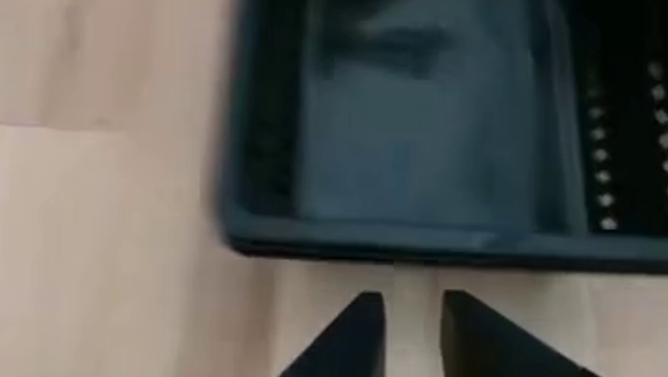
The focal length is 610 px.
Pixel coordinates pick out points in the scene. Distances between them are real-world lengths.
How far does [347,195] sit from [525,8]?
92 millimetres

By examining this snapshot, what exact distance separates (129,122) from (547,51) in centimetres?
13.6

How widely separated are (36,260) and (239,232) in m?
0.088

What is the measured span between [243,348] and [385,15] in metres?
0.116

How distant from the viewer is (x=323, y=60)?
0.644 ft

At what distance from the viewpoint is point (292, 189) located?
0.576 ft

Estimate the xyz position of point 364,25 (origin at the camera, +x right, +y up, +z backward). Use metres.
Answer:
(0.010, 0.054, -0.202)

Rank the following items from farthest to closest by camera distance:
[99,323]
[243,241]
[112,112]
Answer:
[112,112] > [99,323] > [243,241]

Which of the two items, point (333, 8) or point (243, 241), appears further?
point (333, 8)

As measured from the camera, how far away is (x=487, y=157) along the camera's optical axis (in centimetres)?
18.8

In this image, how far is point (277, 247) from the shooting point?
4.79 inches

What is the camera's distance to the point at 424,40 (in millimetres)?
202

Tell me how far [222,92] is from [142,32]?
0.110ft

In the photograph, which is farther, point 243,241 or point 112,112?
point 112,112

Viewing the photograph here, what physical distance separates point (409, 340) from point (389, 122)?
0.067m

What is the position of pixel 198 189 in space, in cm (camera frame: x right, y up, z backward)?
(-3.9, 0.0, -18.0)

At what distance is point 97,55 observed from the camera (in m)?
0.194

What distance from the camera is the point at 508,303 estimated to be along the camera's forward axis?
0.173m

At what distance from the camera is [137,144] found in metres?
0.184

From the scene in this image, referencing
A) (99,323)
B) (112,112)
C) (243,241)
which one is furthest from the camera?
(112,112)

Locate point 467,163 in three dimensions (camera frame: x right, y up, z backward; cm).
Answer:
(4.1, 0.8, -18.6)

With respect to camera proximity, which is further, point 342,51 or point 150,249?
point 342,51

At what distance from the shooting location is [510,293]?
17.4cm
